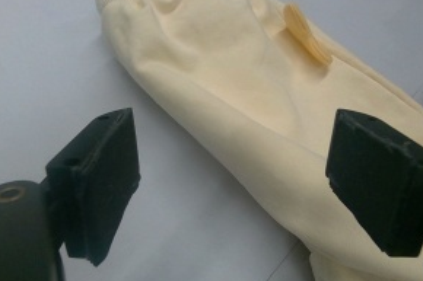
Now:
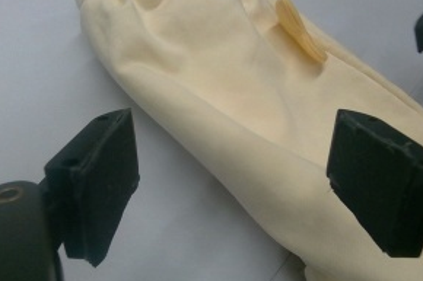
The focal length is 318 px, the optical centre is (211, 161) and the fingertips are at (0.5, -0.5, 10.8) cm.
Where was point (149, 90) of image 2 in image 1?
[166, 87]
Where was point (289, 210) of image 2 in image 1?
[297, 198]
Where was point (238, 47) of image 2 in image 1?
[248, 49]
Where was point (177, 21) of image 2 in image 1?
[191, 24]
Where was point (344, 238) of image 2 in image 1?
[349, 221]
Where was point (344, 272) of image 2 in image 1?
[348, 255]
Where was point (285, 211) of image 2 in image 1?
[293, 199]
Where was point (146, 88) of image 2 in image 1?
[163, 84]
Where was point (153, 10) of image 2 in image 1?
[170, 14]
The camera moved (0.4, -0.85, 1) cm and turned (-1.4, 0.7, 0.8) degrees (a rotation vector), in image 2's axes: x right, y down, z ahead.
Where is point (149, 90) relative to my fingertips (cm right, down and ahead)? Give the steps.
Match in image 1: (166, 87)
Lens distortion: small
Corrected for the turn = (166, 87) rotated by (1.4, -0.7, -0.8) degrees = (161, 79)
Shift in x = 161 - 149 = 12 px
Pixels from centre = 161 - 211 = -50 px
Depth = (focal length * move right - pixels from centre * move ahead) / shift = (318 * 0.4 - (-50) * 1) / 12 = (127.2 - (-50)) / 12 = 177.2 / 12 = 14.8 cm
Right of the camera = (x - centre x) * depth / focal length = (149 - 211) * 14.8 / 318 = -2.9 cm
Down from the camera = (y - centre y) * depth / focal length = (90 - 161) * 14.8 / 318 = -3.3 cm
Offset = (right, down, depth) - fingertips = (-2.9, -3.3, 14.8) - (0.5, -0.5, 10.8) = (-3.4, -2.8, 4.0) cm
Between the fingers? no
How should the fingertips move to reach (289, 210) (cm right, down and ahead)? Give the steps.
Match in image 1: (297, 198)
Lens distortion: small
Corrected for the turn = (297, 198) rotated by (1.4, -0.7, -0.8) degrees = (293, 189)
Shift in y = 189 - 210 = -21 px
Pixels from centre = 189 - 161 = 28 px
Depth = (focal length * move down - pixels from centre * move ahead) / shift = (318 * (-0.85) - 28 * 1) / (-21) = (-270.3 - 28) / (-21) = -298.3 / (-21) = 14.2 cm
Right of the camera = (x - centre x) * depth / focal length = (289 - 211) * 14.2 / 318 = 3.5 cm
Down from the camera = (y - centre y) * depth / focal length = (210 - 161) * 14.2 / 318 = 2.2 cm
Offset = (right, down, depth) - fingertips = (3.5, 2.2, 14.2) - (0.5, -0.5, 10.8) = (3.0, 2.7, 3.4) cm
Between the fingers? no
